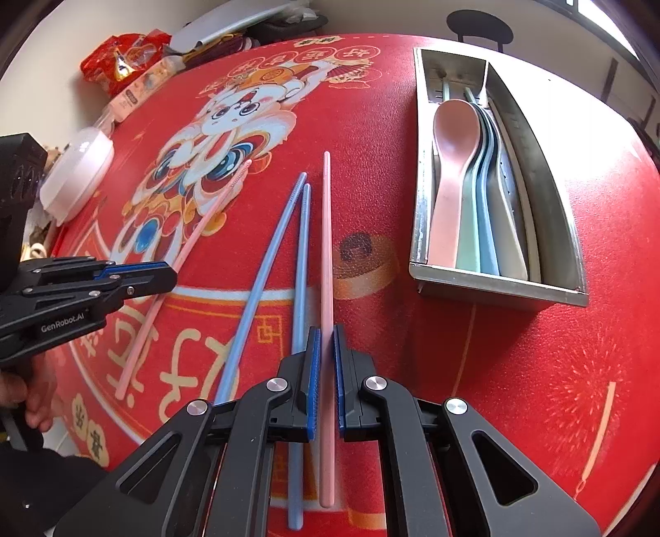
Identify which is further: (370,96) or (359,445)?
(370,96)

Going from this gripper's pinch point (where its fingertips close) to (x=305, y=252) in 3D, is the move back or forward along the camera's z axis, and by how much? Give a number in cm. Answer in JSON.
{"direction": "forward", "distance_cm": 2.7}

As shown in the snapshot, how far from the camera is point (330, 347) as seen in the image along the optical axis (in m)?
0.12

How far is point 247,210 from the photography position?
0.601 feet

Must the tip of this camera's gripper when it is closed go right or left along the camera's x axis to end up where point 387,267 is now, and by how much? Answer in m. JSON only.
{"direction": "right", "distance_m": 0.034}

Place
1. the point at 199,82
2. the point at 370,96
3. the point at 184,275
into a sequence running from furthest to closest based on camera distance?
1. the point at 199,82
2. the point at 370,96
3. the point at 184,275

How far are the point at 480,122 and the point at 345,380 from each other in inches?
7.31

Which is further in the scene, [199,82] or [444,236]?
[199,82]

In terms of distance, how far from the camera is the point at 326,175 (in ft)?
0.57

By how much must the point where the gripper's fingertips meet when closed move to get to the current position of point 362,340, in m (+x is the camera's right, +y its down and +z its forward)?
(0.019, -0.002, 0.001)

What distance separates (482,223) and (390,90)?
0.20m

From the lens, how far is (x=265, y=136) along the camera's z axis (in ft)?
0.72

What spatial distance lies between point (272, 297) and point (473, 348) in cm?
11.9

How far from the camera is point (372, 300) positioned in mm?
137

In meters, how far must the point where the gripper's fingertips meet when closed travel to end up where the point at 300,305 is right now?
0.03

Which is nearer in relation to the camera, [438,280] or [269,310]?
[438,280]

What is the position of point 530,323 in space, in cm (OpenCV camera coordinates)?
(11.8, 2.8, 11.0)

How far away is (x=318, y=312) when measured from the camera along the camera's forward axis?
0.14m

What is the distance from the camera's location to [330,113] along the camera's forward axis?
21.3 centimetres

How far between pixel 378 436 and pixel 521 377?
98mm

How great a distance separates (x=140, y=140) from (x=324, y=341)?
49.3cm

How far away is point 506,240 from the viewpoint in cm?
11.3

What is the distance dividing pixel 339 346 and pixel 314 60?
1.321ft

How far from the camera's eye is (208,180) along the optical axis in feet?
0.69

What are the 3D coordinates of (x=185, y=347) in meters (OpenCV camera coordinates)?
(-0.096, 0.050, 0.151)

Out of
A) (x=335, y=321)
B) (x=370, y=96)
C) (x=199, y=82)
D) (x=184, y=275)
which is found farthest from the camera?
(x=199, y=82)

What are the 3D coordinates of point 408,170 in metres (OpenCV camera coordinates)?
(0.060, -0.076, 0.167)
